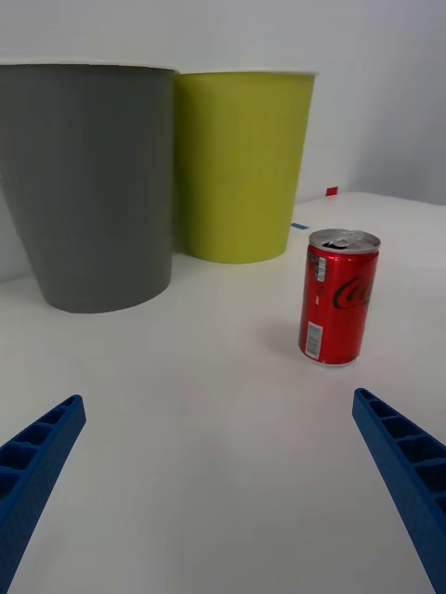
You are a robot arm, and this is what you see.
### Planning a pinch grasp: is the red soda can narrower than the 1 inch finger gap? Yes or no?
No

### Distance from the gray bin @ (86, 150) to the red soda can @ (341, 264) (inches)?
Approximately 9.0 inches

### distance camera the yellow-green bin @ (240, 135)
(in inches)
Approximately 16.4 inches

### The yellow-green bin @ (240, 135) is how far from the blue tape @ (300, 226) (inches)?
Approximately 10.5 inches

